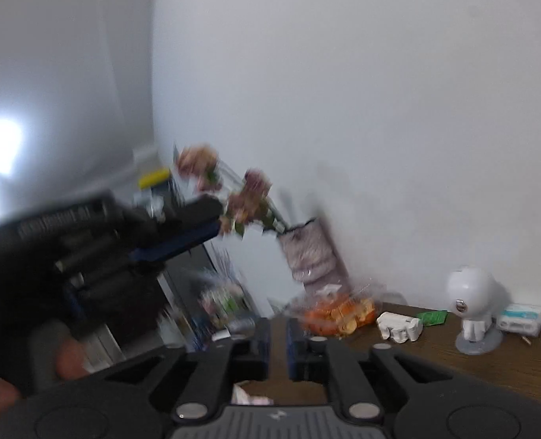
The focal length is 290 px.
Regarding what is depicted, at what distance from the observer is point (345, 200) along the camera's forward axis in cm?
67.1

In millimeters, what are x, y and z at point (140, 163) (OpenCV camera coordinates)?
(-1748, -795, 3636)

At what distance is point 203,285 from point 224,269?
55.0 centimetres

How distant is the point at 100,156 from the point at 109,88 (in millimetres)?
1340

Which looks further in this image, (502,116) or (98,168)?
(98,168)

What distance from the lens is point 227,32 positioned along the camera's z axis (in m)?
0.818

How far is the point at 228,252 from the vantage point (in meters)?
1.931

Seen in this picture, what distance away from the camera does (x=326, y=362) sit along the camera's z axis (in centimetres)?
8.0

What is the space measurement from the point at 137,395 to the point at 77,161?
155.53 inches

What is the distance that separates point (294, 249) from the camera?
771 millimetres

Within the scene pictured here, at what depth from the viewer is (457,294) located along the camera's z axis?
33.6cm

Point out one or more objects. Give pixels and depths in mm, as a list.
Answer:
- small white toy [399, 327]: 457 mm
- brown table [516, 361]: 248 mm
- stand [473, 305]: 320 mm
- tissue pack [521, 316]: 295 mm
- green packet [431, 318]: 464 mm
- orange snack bag [339, 314]: 604 mm

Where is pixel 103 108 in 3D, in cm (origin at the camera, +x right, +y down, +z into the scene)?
(-161.8, -113.0, 239.1)

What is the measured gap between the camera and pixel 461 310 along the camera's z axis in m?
0.331

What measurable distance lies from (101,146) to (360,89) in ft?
11.214

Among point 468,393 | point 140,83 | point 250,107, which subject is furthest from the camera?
point 140,83

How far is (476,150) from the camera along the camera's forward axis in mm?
344

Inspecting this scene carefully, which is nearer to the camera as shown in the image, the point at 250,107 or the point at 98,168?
the point at 250,107
